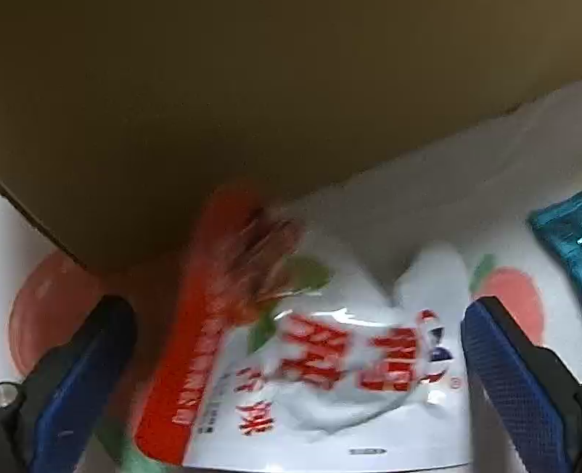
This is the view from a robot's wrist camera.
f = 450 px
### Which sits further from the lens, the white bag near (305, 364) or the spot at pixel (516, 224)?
the spot at pixel (516, 224)

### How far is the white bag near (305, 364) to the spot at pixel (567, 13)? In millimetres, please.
130 millimetres

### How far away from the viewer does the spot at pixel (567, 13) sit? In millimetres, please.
108 millimetres

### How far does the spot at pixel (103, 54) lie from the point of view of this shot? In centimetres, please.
6.4 centimetres

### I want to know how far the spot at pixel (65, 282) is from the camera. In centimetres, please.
13.1 centimetres

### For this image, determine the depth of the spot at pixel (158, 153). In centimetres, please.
9.3 centimetres

